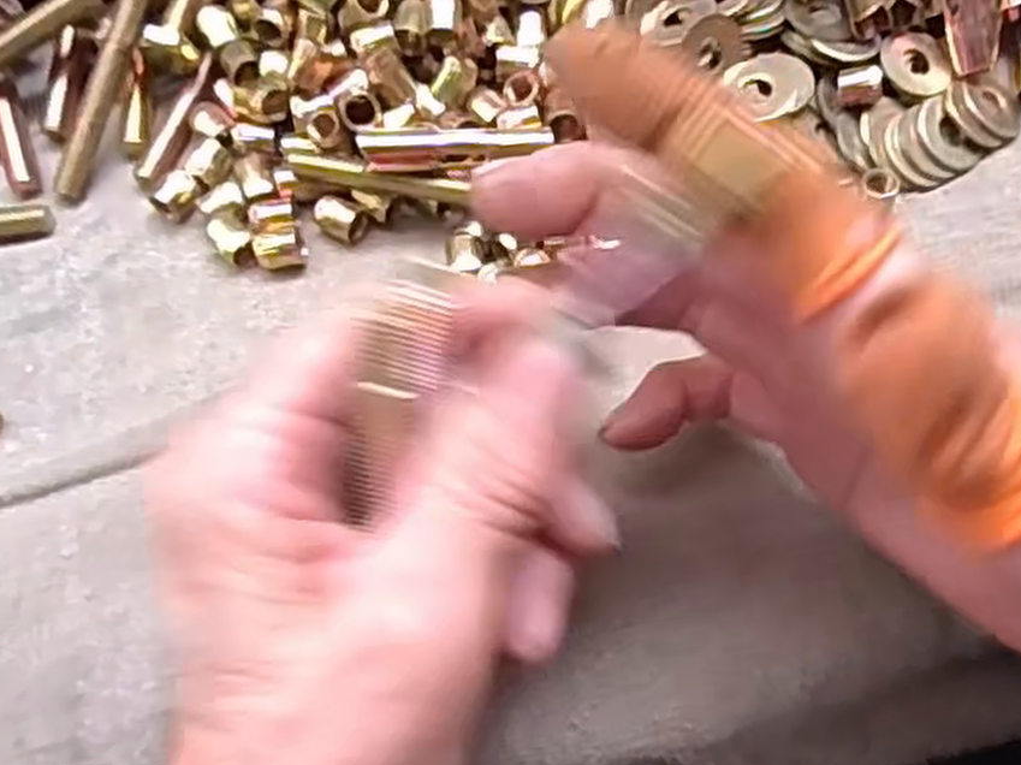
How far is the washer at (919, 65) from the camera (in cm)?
26.6
